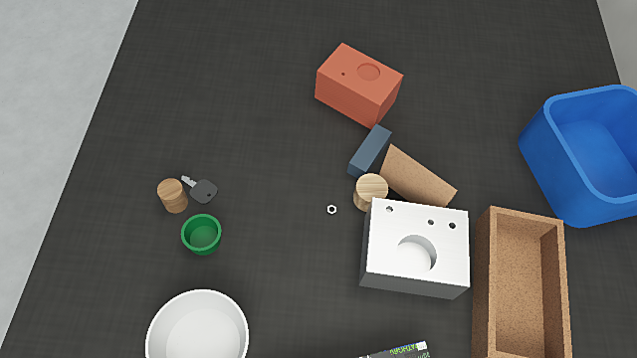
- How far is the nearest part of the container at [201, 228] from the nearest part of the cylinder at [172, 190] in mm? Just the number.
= 23
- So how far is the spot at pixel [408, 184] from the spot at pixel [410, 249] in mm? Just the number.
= 75
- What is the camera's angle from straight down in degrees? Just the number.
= 28
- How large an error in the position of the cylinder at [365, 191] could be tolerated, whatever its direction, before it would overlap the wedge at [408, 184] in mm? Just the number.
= 10
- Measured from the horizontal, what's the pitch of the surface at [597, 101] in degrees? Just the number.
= 90
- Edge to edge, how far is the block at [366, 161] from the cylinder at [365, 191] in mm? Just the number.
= 4
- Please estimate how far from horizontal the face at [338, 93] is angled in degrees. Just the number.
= 90
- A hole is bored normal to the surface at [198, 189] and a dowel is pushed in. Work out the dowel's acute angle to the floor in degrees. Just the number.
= 89
